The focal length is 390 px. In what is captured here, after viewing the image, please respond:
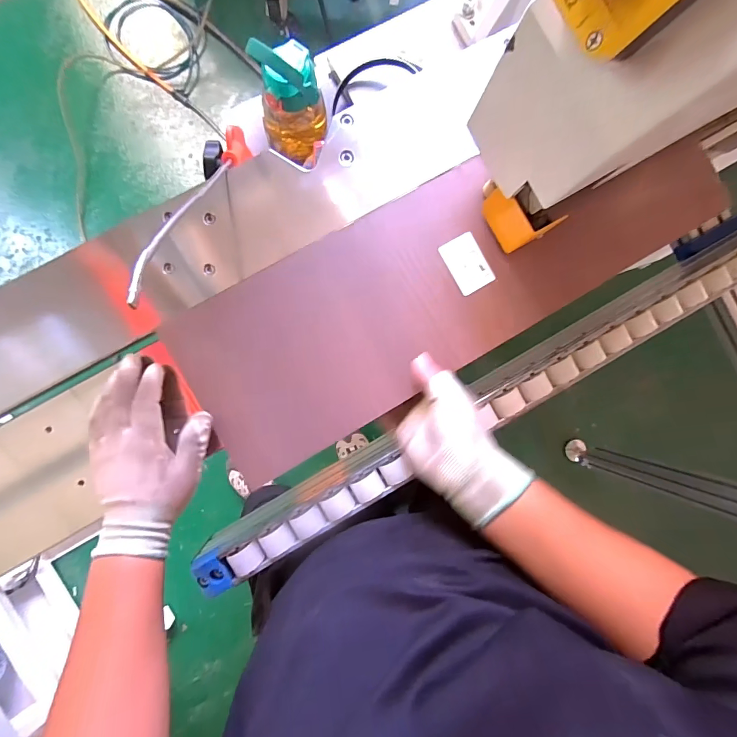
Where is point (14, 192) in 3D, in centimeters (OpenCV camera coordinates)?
(-117.3, -58.4, 130.6)

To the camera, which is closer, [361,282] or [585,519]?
[585,519]

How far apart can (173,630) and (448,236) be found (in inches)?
59.67

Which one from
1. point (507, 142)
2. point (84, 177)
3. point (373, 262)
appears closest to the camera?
point (507, 142)

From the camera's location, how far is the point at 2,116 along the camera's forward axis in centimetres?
126.5

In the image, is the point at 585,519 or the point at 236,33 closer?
the point at 585,519

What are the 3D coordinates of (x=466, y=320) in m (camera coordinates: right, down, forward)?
(0.108, -0.053, 0.436)

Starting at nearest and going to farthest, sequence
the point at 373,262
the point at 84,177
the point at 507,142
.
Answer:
1. the point at 507,142
2. the point at 373,262
3. the point at 84,177

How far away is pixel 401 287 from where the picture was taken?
1.405 feet

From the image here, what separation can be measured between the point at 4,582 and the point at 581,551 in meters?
1.62

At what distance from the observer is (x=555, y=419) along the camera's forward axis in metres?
1.57

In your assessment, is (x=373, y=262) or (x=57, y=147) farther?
(x=57, y=147)

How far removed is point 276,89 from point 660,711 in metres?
0.78

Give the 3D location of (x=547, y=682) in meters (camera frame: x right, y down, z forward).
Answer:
(0.095, 0.166, 0.209)

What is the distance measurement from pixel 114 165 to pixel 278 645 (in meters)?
1.56

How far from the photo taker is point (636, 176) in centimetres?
47.2

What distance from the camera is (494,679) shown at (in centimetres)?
21.9

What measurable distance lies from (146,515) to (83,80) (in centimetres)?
164.7

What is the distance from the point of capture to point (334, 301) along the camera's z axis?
42.7cm

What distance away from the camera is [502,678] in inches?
8.59

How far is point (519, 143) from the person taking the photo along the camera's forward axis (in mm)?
330

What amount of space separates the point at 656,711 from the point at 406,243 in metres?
0.40

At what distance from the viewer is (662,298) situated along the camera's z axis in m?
0.49
